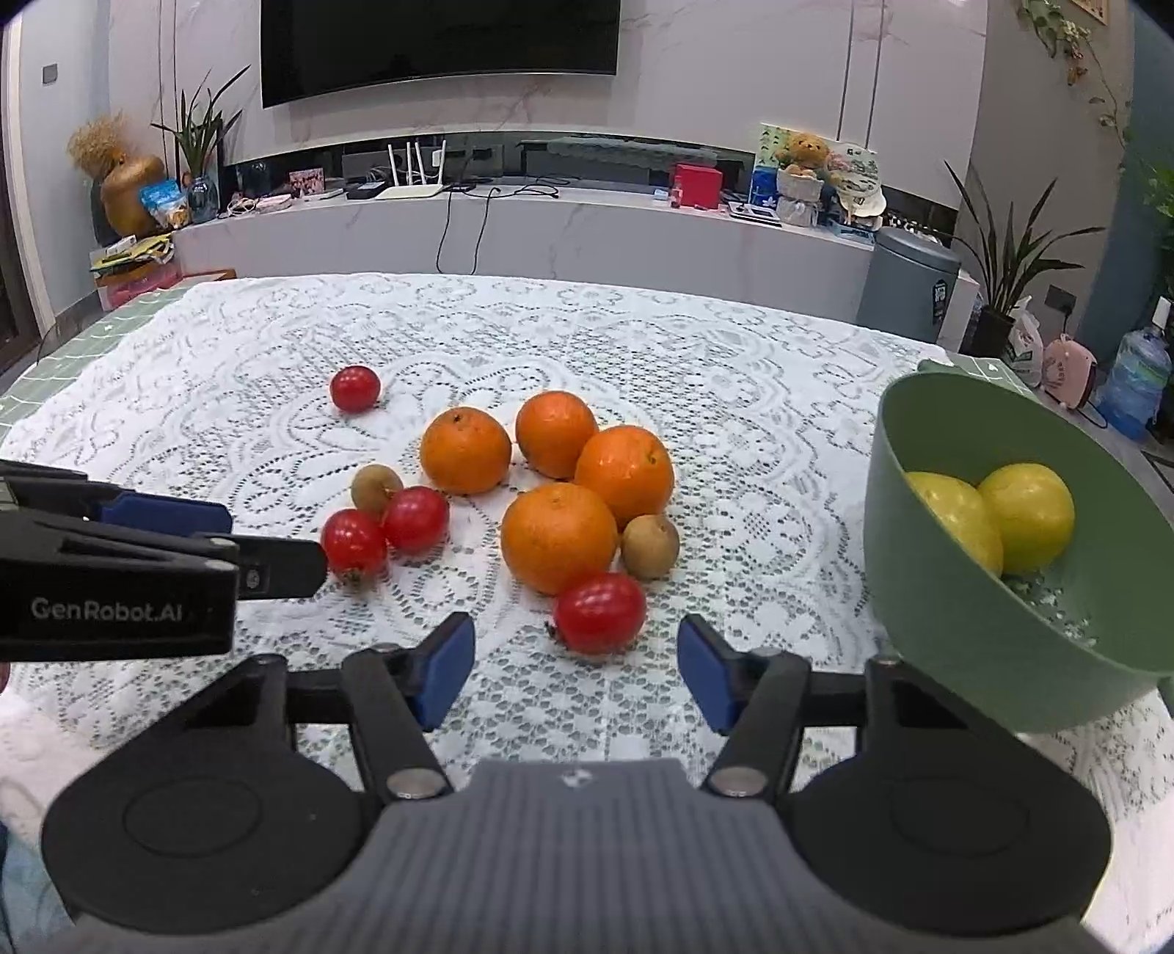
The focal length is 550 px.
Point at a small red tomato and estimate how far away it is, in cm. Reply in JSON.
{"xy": [601, 610], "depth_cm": 19.5}
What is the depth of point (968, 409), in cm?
24.5
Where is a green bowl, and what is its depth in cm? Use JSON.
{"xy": [952, 617], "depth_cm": 15.0}
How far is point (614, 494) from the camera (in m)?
0.236
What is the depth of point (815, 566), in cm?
24.6
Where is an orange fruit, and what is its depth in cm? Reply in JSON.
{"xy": [560, 534], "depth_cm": 21.0}
